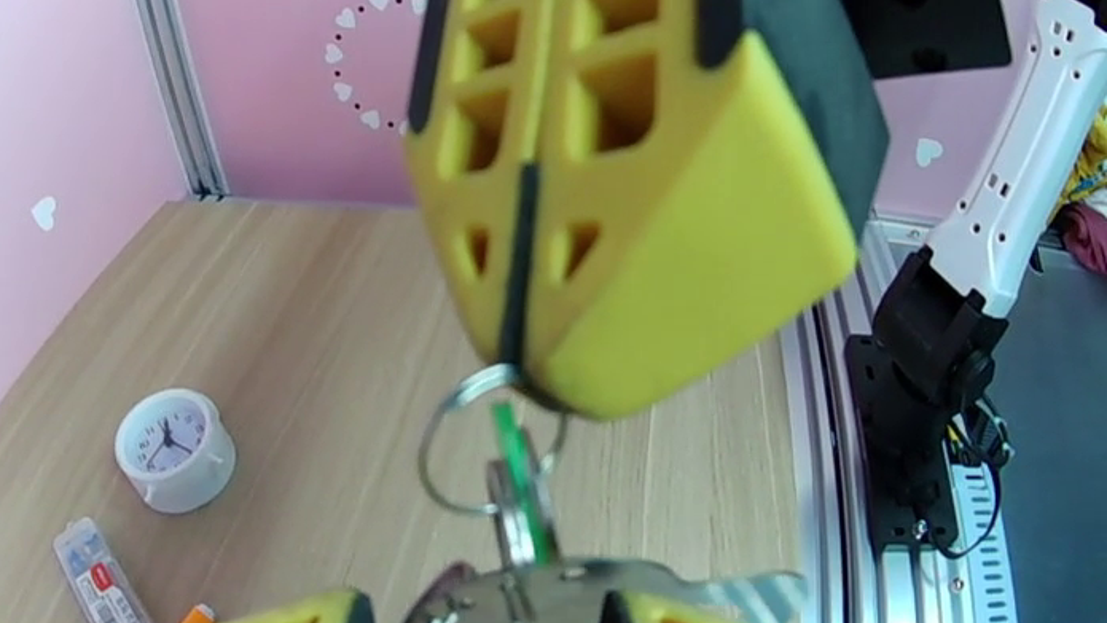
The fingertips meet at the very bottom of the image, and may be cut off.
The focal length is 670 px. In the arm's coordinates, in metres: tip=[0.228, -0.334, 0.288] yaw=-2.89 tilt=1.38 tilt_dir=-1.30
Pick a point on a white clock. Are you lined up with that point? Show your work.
White clock: at (172, 450)
Spot straight below the gripper: below the picture
Gap right in the picture ≈ -0.251 m
Gap up in the picture ≈ 0.228 m
Picture right, in the arm's axes = (cos(yaw), sin(yaw)) = (cos(-2.89), sin(-2.89)) = (-0.969, -0.249)
Picture up, in the arm's axes = (-sin(yaw), cos(yaw)) = (0.249, -0.969)
Move = gap right × picture right + gap up × picture up = -0.251 × (-0.969, -0.249) + 0.228 × (0.249, -0.969) = (0.300, -0.158) m
Goal = tip + move = (0.228, -0.334) + (0.300, -0.158) = (0.528, -0.492) m
Length of the move = √(0.300² + (-0.158)²) = 0.339 m
Lined up (within 0.02 m)? 0.339 ≥ 0.02, so no
